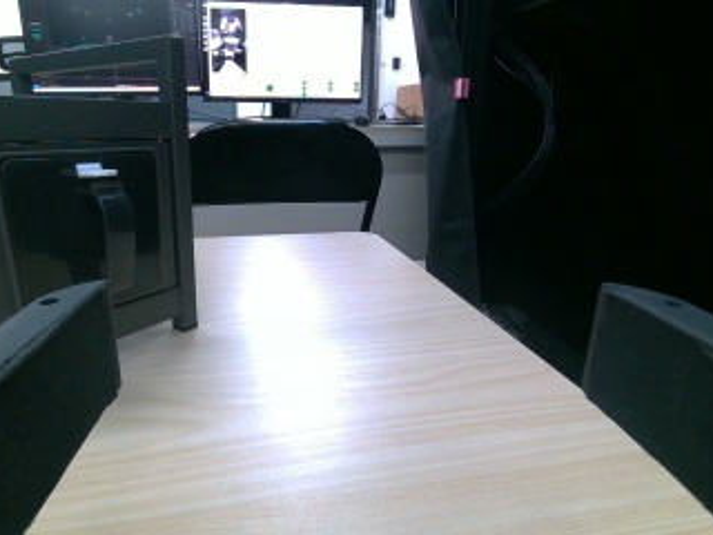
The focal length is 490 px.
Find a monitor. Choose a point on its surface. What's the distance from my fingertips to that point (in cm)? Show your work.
Where the fingertips would meet: pixel (343, 296), depth ≈ 11.2 cm
Monitor: pixel (281, 47), depth ≈ 182.1 cm
Forward = object depth - fingertip depth = 182.1 - 11.2 = 170.9 cm
Right of the fingertips ≈ -9.5 cm
Down from the fingertips ≈ -83.3 cm
Straight-line distance = √(forward² + right² + down²) = √(170.9² + (-9.5)² + (-83.3)²) = 190.4 cm
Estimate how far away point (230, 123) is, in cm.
92.8
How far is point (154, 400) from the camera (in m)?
0.270
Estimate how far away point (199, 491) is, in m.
0.205
